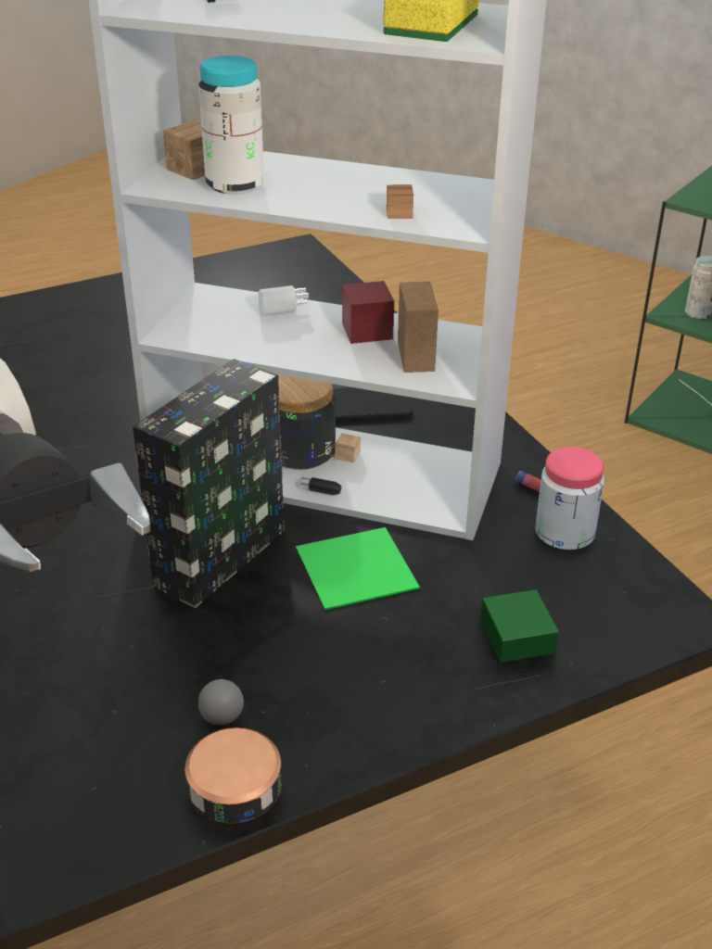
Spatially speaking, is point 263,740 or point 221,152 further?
point 221,152

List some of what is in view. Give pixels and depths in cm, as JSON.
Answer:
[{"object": "cube", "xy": [367, 311], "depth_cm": 130.5}, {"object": "block", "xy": [184, 149], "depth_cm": 123.2}]

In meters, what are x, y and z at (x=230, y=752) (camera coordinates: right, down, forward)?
(-0.113, 0.249, 1.044)

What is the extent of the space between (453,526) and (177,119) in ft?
1.83

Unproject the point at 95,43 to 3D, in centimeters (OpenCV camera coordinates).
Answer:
(-25.2, -41.7, 112.5)

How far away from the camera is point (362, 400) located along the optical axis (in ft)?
5.12

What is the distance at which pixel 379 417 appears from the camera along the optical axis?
5.044ft

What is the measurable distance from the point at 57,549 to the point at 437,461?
18.47 inches

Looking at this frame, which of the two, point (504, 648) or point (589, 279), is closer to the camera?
point (504, 648)

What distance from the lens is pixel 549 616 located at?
119.4 centimetres

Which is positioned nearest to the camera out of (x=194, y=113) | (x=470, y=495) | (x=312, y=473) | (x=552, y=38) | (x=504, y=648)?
(x=504, y=648)

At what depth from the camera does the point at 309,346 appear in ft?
4.33

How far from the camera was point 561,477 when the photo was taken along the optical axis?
1.27m

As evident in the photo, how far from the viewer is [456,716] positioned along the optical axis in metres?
1.13

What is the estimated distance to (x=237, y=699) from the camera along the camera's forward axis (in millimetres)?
1098

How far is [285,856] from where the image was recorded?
2.01 meters

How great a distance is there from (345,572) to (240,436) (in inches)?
7.95

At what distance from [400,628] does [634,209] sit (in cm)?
292.5
